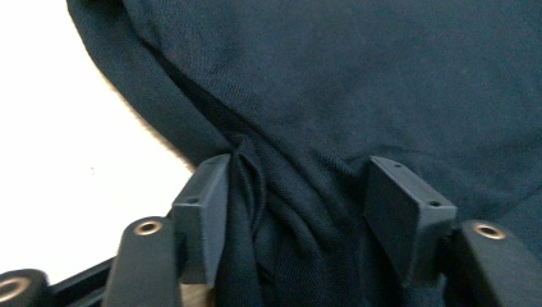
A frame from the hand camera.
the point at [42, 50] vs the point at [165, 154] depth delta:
21 mm
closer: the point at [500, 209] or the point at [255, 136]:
the point at [255, 136]
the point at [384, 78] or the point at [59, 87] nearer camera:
the point at [59, 87]
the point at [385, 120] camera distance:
151 mm
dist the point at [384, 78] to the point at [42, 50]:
177 mm
